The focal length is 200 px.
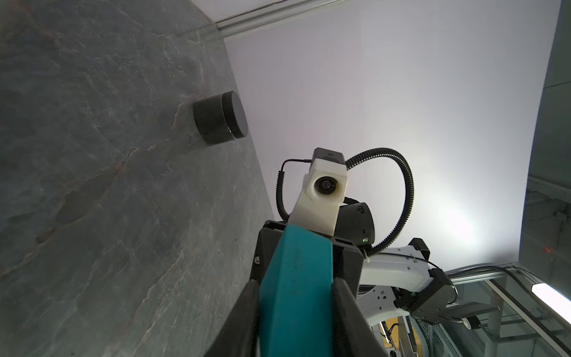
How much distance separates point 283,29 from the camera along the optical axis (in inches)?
21.99

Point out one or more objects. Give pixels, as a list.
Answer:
- strip lamp [549, 298]

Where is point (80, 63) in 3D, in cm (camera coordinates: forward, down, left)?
(14.7, -7.7, 15.3)

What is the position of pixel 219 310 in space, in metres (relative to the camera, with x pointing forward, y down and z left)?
(0.255, 0.160, 0.088)

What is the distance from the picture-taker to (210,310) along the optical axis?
9.29 inches

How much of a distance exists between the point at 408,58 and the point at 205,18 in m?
0.558

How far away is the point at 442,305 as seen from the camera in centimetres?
35.6

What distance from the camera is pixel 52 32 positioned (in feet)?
0.437

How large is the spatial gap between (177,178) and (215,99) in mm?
122

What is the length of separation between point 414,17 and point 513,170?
0.593m

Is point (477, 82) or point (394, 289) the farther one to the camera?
point (477, 82)

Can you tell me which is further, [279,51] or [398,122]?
[398,122]

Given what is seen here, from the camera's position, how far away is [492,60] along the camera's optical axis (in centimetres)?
58.9

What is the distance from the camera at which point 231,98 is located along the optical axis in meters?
0.287

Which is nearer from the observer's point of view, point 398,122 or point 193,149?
point 193,149

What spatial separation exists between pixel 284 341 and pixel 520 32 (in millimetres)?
936

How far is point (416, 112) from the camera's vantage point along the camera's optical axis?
2.093 feet

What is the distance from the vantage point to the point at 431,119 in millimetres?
643
